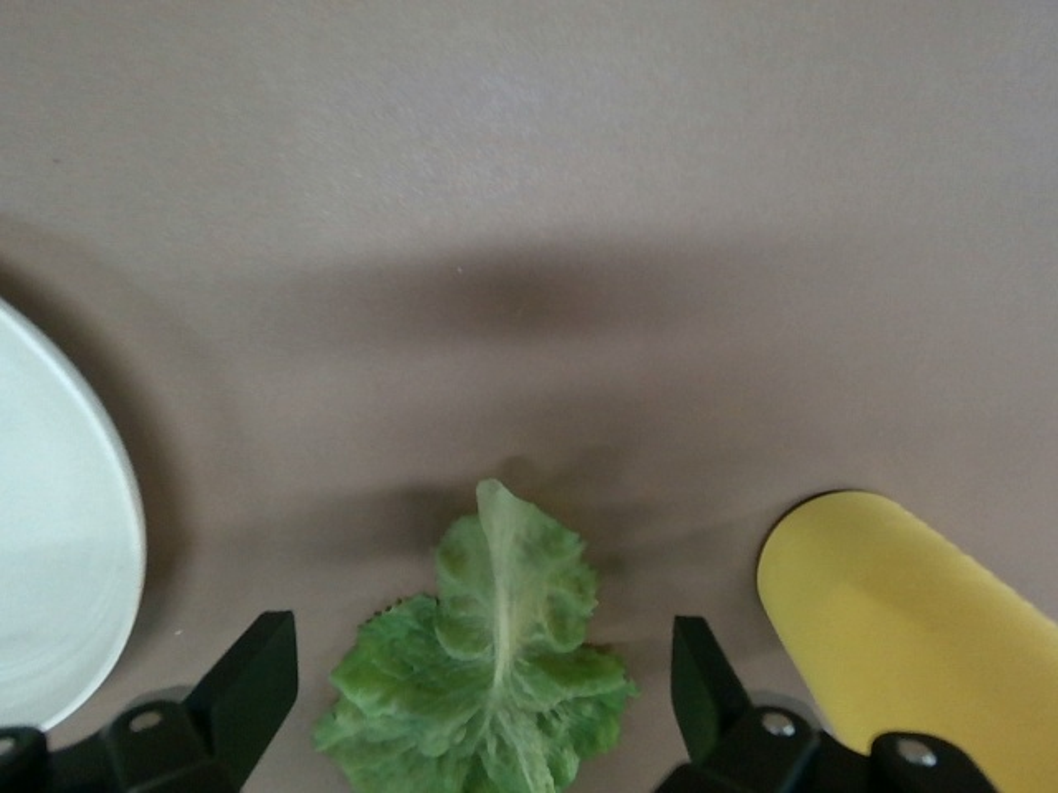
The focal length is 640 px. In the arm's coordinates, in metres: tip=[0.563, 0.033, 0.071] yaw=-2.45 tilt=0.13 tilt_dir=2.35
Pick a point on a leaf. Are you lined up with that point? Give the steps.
Leaf: pixel (471, 686)
Where the gripper would land: (496, 547)
Gap right in the image: about -0.011 m
Gap up in the image: about -0.067 m
Image right, in the arm's axes = (cos(yaw), sin(yaw)) = (cos(-2.45), sin(-2.45)) = (-0.770, -0.638)
Image up, in the arm's axes = (-sin(yaw), cos(yaw)) = (0.638, -0.770)
Move = gap right * image right + gap up * image up = -0.011 * (-0.770, -0.638) + (-0.067) * (0.638, -0.770) = (-0.034, 0.059) m
Target = tip + move = (0.563, 0.033) + (-0.034, 0.059) = (0.529, 0.092) m
Length of the move = sqrt((-0.034)^2 + 0.059^2) = 0.068 m
Lined up (within 0.02 m)? 0.068 >= 0.02, so no
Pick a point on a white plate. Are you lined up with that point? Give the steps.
White plate: pixel (71, 516)
Where the gripper would land: (496, 547)
Gap right in the image: about -0.153 m
Gap up in the image: about 0.003 m
Image right, in the arm's axes = (cos(yaw), sin(yaw)) = (cos(-2.45), sin(-2.45)) = (-0.770, -0.638)
Image up, in the arm's axes = (-sin(yaw), cos(yaw)) = (0.638, -0.770)
Move = gap right * image right + gap up * image up = -0.153 * (-0.770, -0.638) + 0.003 * (0.638, -0.770) = (0.120, 0.095) m
Target = tip + move = (0.563, 0.033) + (0.120, 0.095) = (0.683, 0.128) m
Length of the move = sqrt(0.120^2 + 0.095^2) = 0.153 m
Lined up (within 0.02 m)? 0.153 >= 0.02, so no
